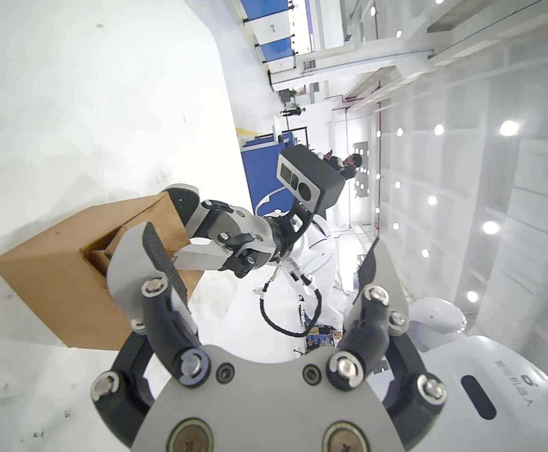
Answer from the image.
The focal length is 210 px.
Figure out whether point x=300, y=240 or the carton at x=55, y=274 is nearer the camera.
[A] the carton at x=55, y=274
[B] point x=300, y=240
A
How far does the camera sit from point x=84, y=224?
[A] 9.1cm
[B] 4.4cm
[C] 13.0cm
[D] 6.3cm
C
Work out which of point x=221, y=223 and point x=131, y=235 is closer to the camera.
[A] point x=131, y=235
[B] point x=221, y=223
A
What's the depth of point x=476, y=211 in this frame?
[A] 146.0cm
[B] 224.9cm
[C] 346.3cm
C
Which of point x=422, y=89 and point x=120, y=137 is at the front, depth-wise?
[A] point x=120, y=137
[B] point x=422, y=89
A
